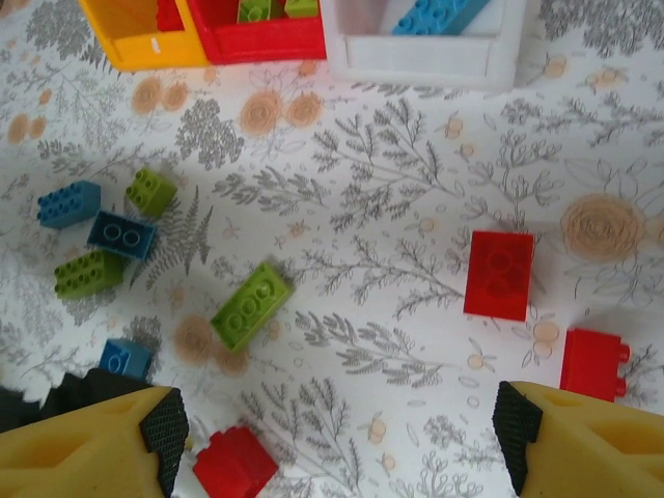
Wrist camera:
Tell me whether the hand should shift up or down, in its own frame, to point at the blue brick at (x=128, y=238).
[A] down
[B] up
A

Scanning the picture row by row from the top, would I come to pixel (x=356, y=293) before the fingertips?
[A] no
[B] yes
B

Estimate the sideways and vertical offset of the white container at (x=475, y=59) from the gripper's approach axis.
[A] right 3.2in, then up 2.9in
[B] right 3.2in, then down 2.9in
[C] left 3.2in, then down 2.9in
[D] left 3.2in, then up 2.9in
A

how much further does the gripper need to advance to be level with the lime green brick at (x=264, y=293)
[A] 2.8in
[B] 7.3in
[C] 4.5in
B

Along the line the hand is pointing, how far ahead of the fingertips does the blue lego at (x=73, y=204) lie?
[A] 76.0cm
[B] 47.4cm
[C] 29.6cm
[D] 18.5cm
C

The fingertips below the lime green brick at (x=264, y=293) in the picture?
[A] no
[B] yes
B

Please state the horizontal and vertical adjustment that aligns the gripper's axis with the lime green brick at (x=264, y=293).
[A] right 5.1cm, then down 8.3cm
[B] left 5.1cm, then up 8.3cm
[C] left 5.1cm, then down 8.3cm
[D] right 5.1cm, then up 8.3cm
C

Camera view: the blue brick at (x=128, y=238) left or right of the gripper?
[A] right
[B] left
B

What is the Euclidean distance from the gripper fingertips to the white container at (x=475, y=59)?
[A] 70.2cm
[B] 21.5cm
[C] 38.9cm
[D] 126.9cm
B

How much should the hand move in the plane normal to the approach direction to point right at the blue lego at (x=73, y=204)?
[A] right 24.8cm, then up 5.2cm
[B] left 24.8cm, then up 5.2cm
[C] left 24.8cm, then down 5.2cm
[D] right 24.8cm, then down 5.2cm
C

